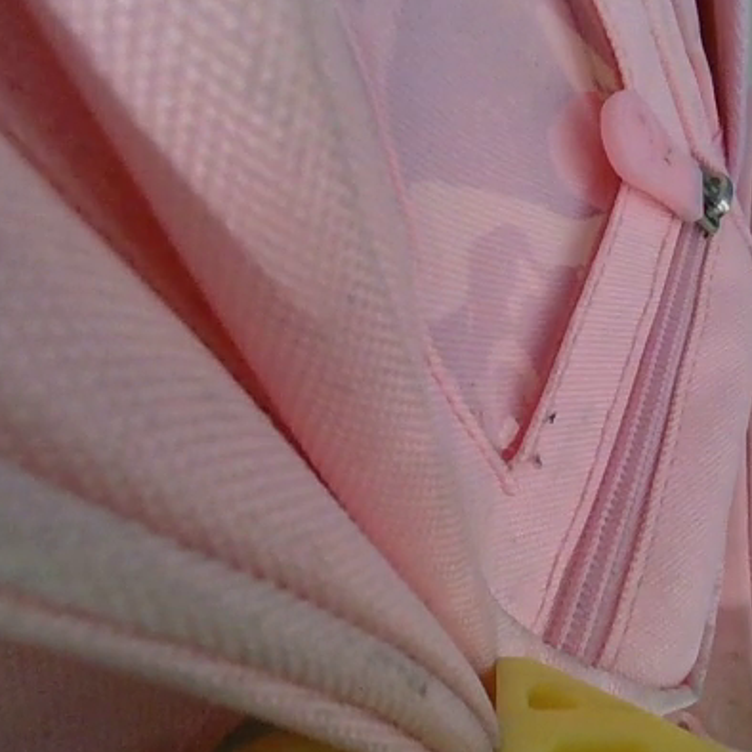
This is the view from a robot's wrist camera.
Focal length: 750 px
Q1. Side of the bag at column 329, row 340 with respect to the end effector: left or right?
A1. left

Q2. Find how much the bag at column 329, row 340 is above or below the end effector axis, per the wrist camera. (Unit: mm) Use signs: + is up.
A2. +50

